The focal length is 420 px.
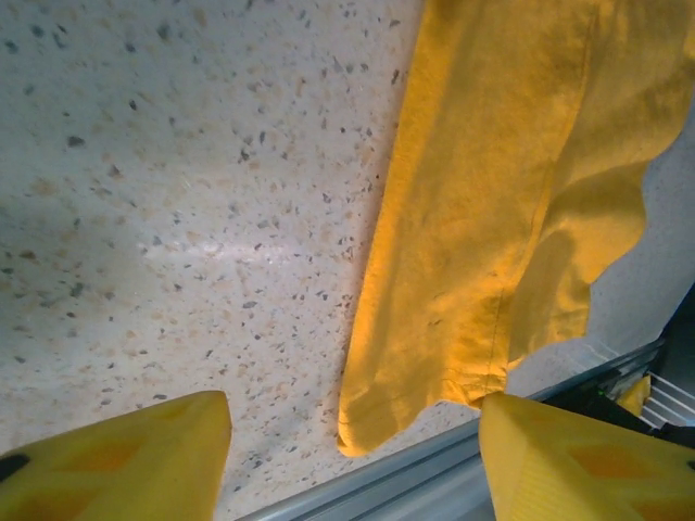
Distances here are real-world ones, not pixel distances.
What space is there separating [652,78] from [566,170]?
0.228 ft

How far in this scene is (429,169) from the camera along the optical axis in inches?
5.80

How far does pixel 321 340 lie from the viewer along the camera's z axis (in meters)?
0.160

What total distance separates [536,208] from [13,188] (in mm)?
190

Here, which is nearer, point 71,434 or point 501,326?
point 71,434

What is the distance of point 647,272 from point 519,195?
311mm

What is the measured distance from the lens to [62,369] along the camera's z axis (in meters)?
0.106

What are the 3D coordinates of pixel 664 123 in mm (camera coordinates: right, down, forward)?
(180, -78, 237)

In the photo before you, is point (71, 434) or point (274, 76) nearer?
point (71, 434)

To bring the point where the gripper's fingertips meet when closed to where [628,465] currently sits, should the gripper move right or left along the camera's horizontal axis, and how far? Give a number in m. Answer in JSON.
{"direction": "right", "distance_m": 0.043}

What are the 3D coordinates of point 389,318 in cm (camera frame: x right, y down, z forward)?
(1.7, 2.4, 17.4)

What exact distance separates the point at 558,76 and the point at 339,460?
0.198 m

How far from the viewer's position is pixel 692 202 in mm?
384

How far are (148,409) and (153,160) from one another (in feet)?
0.178

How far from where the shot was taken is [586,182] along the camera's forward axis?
0.225 m

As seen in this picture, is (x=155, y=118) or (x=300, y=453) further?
(x=300, y=453)

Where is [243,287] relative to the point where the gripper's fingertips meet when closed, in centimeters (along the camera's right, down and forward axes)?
(-3.3, -2.6, 3.5)

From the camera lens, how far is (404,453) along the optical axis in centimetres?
25.5

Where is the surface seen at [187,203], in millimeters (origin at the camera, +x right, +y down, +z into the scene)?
(-40, -14, 105)

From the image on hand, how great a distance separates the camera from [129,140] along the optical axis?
91 mm

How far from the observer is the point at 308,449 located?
0.190 m

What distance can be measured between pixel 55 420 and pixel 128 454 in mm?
61

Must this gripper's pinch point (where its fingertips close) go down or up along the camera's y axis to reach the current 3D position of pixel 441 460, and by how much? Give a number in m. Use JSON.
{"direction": "down", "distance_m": 0.108}

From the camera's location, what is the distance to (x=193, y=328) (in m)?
0.124

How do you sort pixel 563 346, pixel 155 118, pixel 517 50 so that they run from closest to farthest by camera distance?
1. pixel 155 118
2. pixel 517 50
3. pixel 563 346

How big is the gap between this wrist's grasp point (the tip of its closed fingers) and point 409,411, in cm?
12.8

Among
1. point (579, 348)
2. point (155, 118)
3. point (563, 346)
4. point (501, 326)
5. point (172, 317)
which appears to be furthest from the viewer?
point (579, 348)
